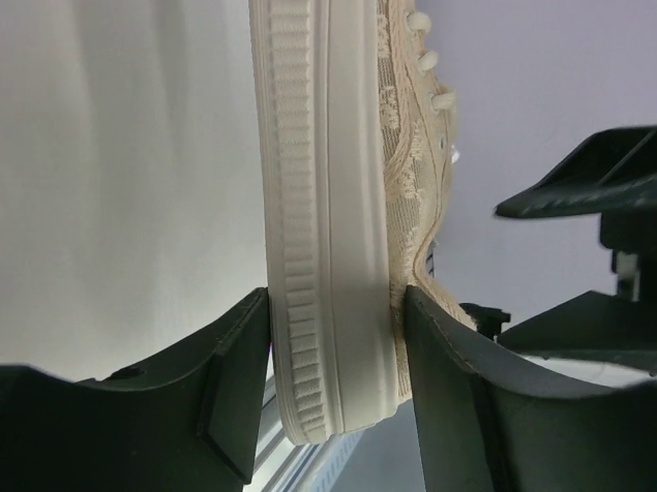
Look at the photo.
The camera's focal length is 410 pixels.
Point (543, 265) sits 73 cm from the camera.
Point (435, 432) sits 9 cm from the camera.
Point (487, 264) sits 77 cm from the camera.
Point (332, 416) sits 13 cm from the camera.
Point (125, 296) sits 20 cm from the camera.
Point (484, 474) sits 6 cm from the camera.
